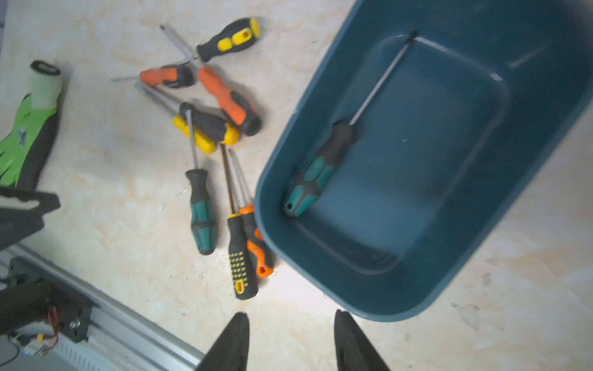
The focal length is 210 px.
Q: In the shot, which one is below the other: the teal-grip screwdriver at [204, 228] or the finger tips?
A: The finger tips
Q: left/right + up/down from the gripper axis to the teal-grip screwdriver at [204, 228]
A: Left 10.7 centimetres, down 5.6 centimetres
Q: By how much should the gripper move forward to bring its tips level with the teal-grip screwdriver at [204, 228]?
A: Approx. 14.4 centimetres
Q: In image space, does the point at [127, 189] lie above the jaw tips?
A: Yes
